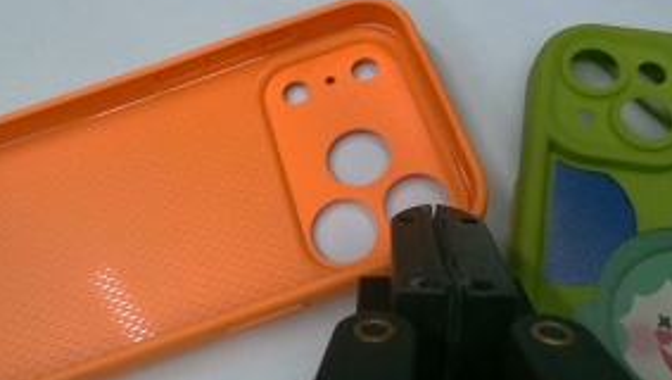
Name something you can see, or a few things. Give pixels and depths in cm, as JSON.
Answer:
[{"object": "orange case", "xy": [117, 245], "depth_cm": 13.8}]

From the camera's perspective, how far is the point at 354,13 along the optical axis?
0.149 meters

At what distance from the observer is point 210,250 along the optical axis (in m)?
0.133

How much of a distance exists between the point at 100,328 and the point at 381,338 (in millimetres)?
91

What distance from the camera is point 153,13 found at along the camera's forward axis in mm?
172

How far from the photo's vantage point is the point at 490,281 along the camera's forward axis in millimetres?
72

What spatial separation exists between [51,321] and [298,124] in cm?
8.0

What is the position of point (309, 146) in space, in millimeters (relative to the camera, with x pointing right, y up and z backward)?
(-7, 12, -141)

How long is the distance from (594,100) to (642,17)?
0.043 m

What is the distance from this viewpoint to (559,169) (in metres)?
0.118

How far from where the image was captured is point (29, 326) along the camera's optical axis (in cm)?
13.4

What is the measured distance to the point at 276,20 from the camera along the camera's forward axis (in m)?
0.163

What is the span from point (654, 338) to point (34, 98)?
179mm

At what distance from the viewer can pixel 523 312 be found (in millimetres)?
72

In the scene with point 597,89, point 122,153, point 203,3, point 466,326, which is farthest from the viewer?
point 203,3

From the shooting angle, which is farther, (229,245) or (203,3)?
(203,3)

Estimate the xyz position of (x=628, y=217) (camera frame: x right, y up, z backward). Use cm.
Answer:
(6.6, -0.6, -11.1)
